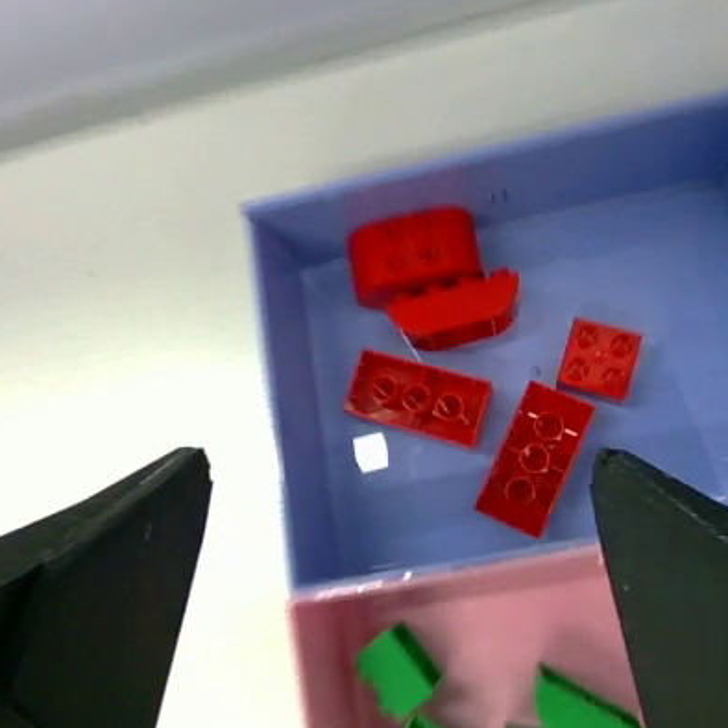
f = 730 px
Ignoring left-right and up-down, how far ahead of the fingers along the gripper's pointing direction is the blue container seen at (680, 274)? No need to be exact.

18 centimeters

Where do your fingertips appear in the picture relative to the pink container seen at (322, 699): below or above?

Above

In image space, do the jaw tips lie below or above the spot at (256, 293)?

Below

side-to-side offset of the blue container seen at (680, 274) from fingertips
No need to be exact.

14 centimeters right

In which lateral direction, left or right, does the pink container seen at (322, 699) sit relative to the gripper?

Left

